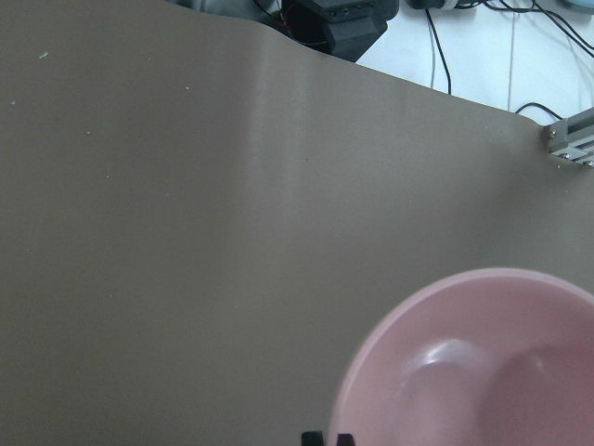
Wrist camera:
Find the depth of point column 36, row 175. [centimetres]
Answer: I'd say 30.9cm.
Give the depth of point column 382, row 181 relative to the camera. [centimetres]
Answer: 39.0cm.
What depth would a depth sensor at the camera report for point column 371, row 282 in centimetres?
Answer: It's about 37.3cm away.
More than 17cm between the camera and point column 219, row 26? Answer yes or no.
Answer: yes
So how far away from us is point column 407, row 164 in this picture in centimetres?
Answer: I'd estimate 40.0cm.
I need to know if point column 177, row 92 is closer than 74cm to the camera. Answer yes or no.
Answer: yes
